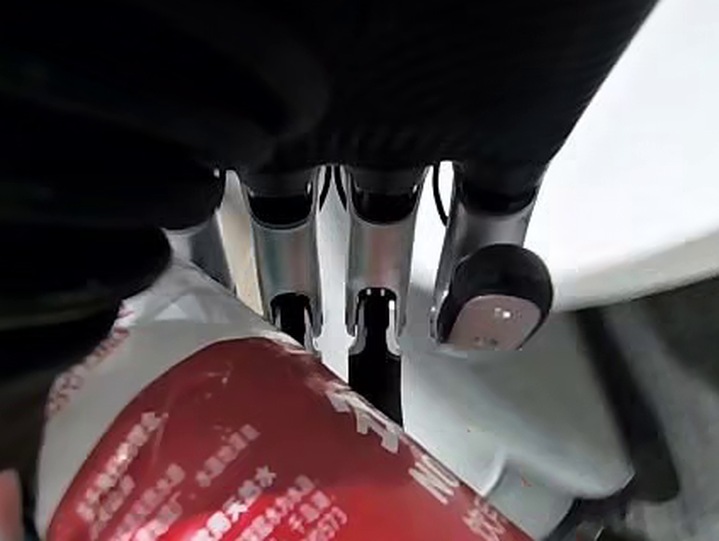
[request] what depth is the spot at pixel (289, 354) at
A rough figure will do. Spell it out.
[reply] Eighty-nine millimetres
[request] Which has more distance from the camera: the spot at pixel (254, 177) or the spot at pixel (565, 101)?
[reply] The spot at pixel (254, 177)
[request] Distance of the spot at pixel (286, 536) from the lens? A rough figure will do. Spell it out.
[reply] Sixty-four millimetres
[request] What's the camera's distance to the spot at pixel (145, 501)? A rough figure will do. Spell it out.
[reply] Sixty-seven millimetres
